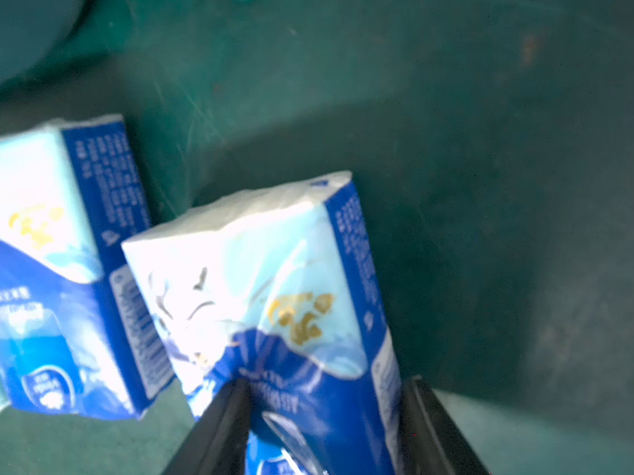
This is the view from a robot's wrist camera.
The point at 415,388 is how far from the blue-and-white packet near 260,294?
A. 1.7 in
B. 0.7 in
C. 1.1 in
A
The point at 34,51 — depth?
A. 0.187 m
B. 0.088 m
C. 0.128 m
B
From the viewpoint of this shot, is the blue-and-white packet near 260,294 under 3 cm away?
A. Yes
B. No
B
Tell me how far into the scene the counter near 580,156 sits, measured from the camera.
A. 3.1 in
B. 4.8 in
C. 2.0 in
A
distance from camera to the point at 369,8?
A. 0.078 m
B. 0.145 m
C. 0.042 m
A
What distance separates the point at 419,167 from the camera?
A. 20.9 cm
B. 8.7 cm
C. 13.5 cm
B
